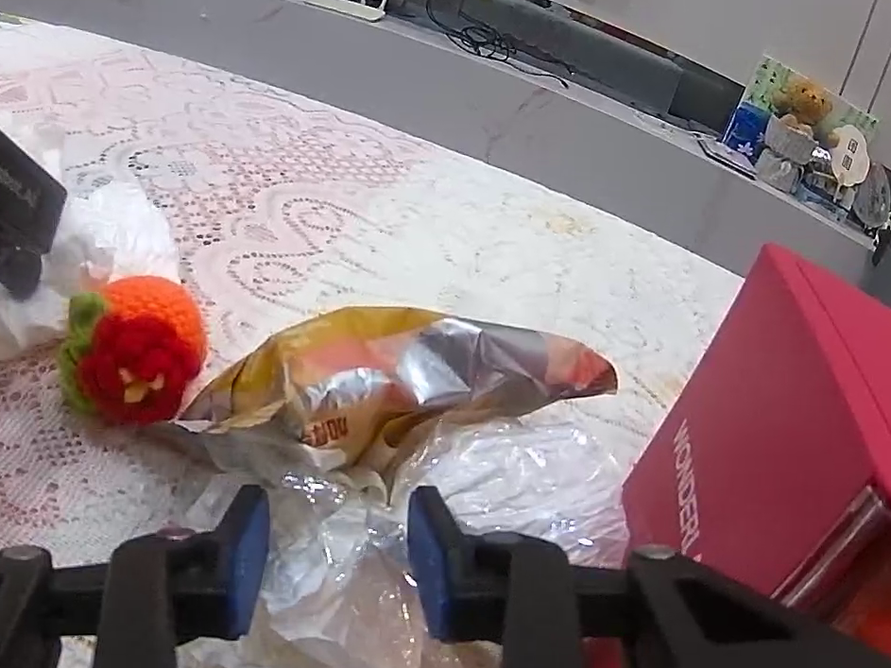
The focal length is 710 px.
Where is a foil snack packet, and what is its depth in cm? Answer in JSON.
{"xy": [401, 379], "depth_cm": 17.0}
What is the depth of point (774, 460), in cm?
12.6
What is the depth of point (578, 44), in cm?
165.5
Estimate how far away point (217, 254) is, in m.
0.312
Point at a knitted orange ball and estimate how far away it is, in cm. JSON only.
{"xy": [141, 351], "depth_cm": 19.3}
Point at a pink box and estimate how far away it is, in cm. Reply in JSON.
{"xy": [854, 440], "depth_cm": 9.9}
